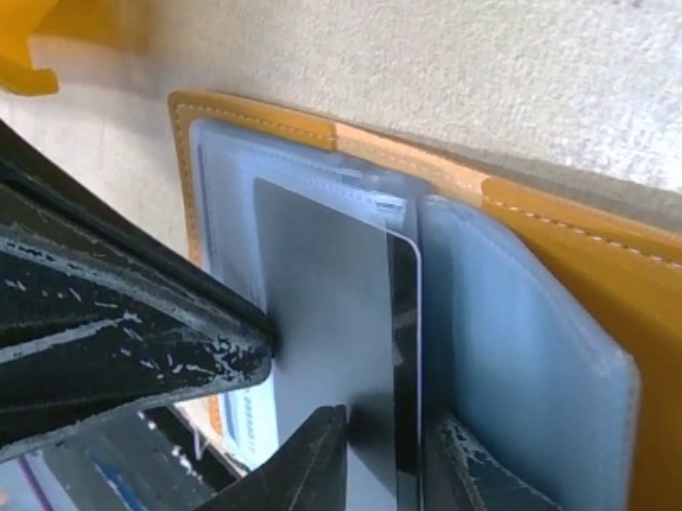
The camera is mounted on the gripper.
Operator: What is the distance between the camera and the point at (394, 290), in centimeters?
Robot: About 12.9 cm.
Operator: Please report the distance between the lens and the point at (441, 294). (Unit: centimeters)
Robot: Looks like 12.8 cm.
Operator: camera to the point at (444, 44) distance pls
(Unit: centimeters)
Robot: That's 12.3 cm.
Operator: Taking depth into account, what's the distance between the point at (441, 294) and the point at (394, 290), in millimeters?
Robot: Straight line: 8 mm.
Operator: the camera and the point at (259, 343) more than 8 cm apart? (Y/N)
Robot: Y
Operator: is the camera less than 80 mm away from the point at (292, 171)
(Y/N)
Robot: N
